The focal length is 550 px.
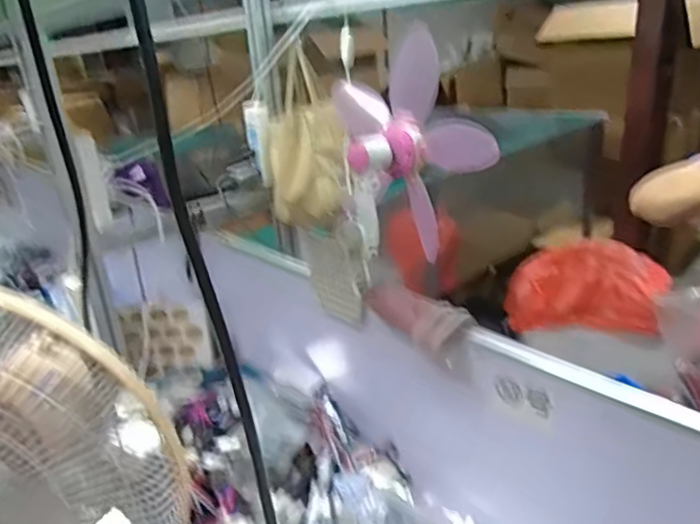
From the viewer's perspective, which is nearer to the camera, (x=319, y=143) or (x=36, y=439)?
(x=36, y=439)

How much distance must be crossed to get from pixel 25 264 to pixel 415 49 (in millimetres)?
1879

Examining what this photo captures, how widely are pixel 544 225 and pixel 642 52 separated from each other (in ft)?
2.499

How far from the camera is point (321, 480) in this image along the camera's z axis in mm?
796

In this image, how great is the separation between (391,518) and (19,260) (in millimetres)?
1881

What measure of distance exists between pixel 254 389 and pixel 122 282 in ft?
1.187

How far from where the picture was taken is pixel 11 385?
55.7 centimetres

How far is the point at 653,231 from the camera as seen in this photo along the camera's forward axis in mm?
2606

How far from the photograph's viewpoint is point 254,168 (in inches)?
46.45

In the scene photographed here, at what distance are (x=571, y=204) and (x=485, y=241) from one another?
39.5 centimetres

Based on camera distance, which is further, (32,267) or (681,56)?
(681,56)

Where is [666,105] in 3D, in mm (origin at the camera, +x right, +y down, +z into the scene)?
(1341, -664, 2382)

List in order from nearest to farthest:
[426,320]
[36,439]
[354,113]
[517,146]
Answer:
[36,439]
[426,320]
[354,113]
[517,146]

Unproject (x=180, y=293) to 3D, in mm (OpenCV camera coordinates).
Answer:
(-332, 62, 1080)

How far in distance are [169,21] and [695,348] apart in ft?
4.401

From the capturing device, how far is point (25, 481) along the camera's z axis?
21.45 inches

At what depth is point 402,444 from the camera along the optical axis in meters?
0.870

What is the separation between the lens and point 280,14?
1086 millimetres

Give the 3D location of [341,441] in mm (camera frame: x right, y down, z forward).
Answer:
(-13, 274, 846)

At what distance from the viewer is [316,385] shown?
90.8cm

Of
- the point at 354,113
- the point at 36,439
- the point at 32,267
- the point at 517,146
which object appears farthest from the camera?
the point at 517,146

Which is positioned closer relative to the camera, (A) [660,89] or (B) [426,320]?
(B) [426,320]

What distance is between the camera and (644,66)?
214.1cm
